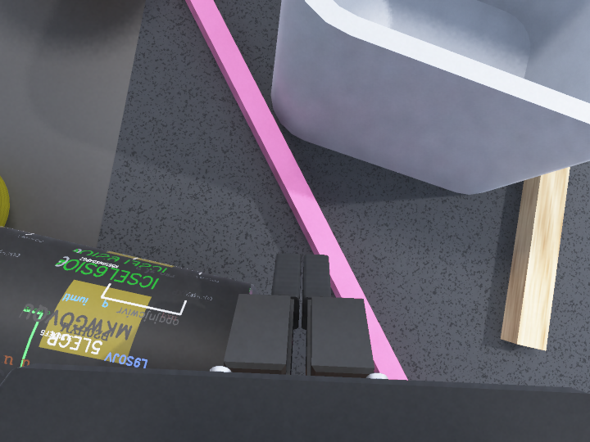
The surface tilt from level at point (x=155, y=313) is 33°.
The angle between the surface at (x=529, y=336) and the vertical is 90°.
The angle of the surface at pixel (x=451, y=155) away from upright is 0°.
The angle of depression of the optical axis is 81°.
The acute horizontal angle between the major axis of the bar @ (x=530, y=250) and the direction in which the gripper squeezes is 79°.
